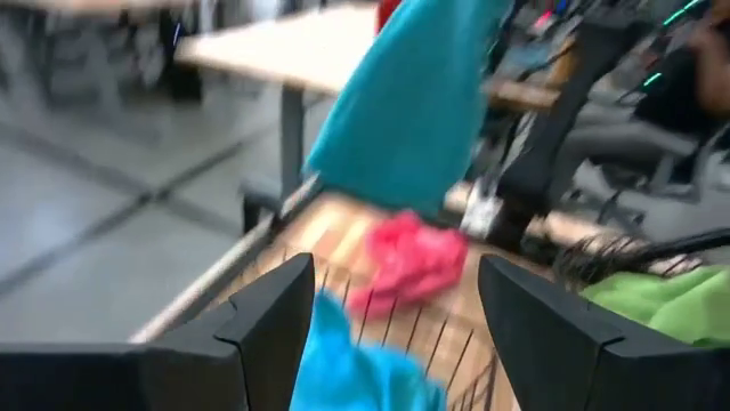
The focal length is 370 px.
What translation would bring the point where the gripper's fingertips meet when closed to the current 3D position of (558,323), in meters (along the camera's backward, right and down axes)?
(0.040, 0.026, 0.003)

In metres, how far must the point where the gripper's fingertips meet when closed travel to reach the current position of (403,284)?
0.447

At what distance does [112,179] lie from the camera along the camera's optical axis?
7.335 ft

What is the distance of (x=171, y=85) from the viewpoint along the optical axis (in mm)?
3106

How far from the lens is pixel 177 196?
2.170 metres

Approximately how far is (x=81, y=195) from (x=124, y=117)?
109.0cm

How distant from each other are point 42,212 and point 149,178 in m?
0.546

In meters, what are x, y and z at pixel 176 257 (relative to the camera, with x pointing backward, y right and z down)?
(-1.787, -0.931, 0.236)

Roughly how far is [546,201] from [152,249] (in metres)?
1.836

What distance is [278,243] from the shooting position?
634 millimetres

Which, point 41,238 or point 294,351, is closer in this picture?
point 294,351

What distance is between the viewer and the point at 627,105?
5.620ft

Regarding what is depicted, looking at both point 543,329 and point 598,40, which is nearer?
point 543,329

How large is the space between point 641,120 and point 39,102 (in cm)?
413.1

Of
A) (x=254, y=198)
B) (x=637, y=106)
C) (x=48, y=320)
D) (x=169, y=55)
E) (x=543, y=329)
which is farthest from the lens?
(x=169, y=55)

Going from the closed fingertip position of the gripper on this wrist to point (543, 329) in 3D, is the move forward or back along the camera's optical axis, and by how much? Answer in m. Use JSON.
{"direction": "back", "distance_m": 0.035}

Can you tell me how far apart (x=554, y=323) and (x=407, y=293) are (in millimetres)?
481

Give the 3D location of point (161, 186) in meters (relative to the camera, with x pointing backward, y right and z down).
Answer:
(-2.226, -1.251, -0.134)

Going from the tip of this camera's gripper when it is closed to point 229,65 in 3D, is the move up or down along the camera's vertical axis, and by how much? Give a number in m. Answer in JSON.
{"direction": "up", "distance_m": 0.597}

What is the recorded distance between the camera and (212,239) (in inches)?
75.39

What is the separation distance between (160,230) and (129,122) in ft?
4.658

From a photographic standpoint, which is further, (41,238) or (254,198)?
(41,238)

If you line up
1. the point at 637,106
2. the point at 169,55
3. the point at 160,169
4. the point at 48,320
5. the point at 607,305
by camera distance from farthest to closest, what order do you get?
the point at 169,55
the point at 160,169
the point at 637,106
the point at 48,320
the point at 607,305

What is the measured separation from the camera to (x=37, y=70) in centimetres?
276.8

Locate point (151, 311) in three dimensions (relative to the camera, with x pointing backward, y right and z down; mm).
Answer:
(-1531, -905, 427)

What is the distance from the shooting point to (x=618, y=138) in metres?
1.764

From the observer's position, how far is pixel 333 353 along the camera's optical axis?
361 millimetres
